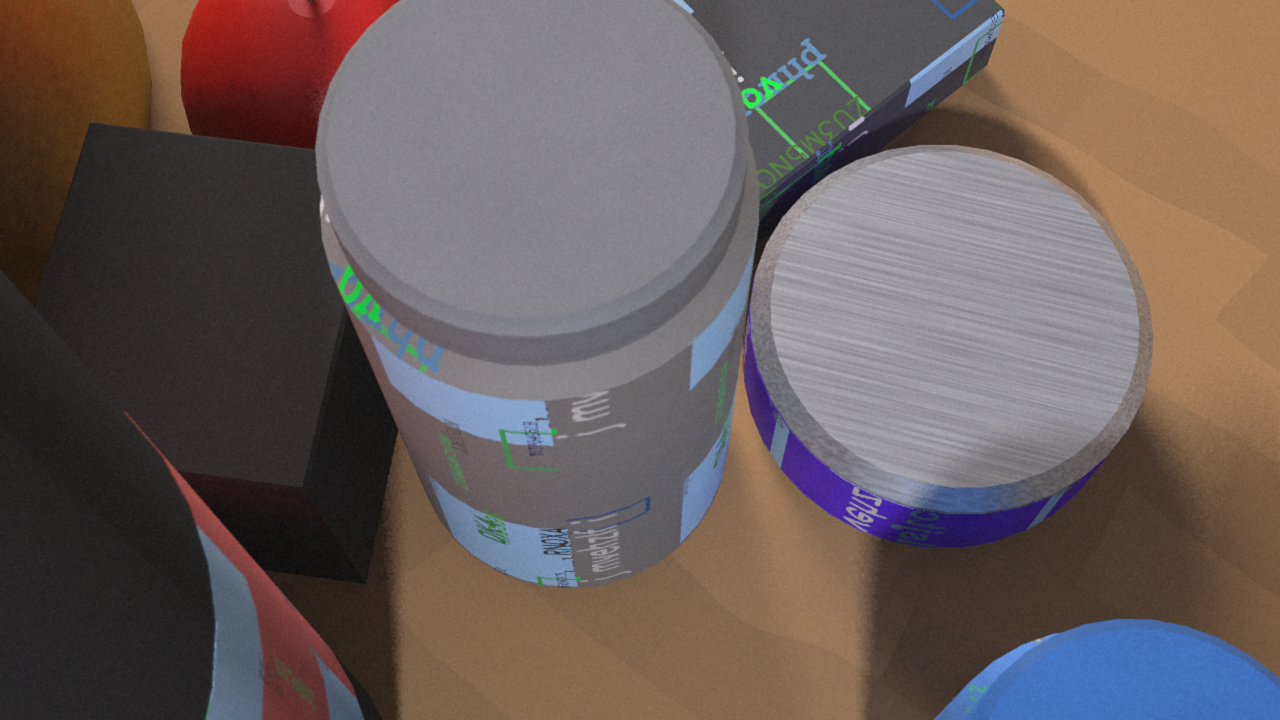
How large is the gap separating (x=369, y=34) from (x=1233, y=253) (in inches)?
9.04

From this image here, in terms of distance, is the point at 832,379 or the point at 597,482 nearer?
the point at 597,482

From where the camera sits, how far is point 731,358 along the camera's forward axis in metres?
0.277

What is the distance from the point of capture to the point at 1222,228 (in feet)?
1.258

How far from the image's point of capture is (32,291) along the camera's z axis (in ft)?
1.165

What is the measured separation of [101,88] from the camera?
0.359 metres

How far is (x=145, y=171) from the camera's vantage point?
1.032ft

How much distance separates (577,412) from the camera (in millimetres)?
246

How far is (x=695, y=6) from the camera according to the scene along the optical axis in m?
0.378

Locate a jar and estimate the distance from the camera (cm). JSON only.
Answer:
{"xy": [547, 267], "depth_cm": 22.6}

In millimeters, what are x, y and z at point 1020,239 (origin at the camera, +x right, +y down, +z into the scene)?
(81, -26, 344)

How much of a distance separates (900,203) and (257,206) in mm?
135

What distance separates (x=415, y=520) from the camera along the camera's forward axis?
1.172ft

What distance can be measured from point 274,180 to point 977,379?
0.482 feet

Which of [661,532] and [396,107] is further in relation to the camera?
[661,532]

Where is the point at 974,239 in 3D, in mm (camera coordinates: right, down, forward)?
(71, -26, 344)

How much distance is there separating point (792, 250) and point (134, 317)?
5.30 inches

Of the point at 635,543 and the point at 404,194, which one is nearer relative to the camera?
the point at 404,194
